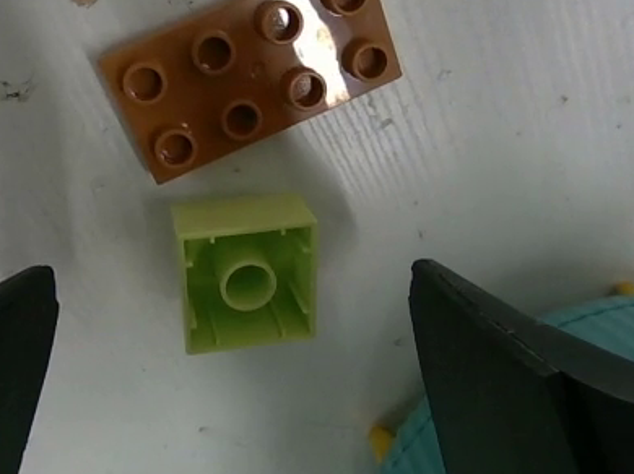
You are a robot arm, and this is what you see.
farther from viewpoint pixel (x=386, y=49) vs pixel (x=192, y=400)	Pixel (x=192, y=400)
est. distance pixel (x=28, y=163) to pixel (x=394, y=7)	94 mm
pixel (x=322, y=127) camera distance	161 mm
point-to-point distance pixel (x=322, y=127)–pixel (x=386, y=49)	26 mm
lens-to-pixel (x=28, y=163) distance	143 mm
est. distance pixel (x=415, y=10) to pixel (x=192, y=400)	121 mm
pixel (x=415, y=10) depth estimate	155 mm
